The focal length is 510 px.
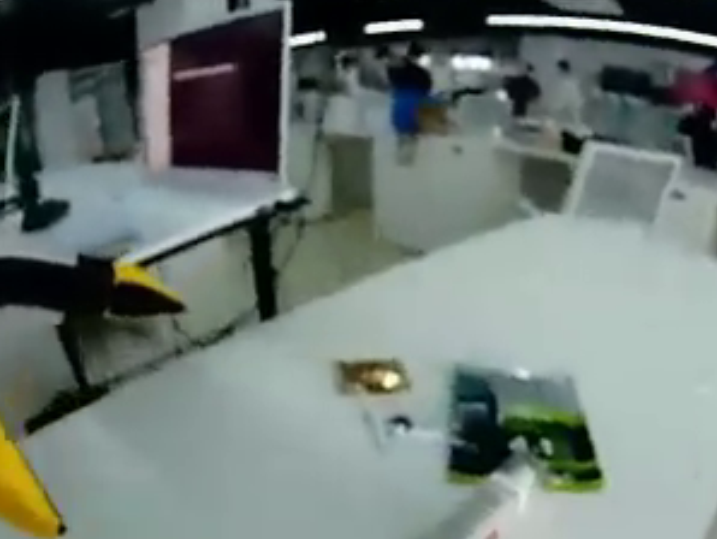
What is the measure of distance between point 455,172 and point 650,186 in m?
1.229

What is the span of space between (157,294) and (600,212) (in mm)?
1743

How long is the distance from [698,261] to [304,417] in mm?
846

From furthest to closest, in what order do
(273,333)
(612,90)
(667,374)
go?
(612,90)
(273,333)
(667,374)

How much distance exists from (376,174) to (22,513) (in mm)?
3067

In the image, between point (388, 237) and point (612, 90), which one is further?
point (612, 90)

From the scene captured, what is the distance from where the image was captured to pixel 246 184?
63.6cm

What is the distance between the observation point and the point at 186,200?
63.0 cm

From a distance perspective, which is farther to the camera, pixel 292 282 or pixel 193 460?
pixel 292 282

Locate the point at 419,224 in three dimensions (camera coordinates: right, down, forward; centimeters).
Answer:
(35.6, -26.6, 297.1)

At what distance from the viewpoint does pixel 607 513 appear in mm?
288

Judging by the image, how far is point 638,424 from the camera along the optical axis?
38.0cm

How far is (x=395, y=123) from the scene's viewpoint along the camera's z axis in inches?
119.51

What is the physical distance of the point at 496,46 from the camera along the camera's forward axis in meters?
3.836

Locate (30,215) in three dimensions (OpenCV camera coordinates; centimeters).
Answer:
(-47.6, -10.6, 64.0)

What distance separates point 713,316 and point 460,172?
2.200 m

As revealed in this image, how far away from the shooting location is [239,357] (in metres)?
0.510

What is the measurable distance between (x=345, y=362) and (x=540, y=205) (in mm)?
2287

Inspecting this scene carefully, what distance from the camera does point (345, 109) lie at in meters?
3.349

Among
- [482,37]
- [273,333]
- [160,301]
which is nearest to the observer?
[160,301]

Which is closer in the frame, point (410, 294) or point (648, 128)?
point (410, 294)

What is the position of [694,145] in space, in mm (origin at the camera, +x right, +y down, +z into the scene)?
(2230, -975, 2862)

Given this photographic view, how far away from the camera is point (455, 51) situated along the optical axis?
4000mm
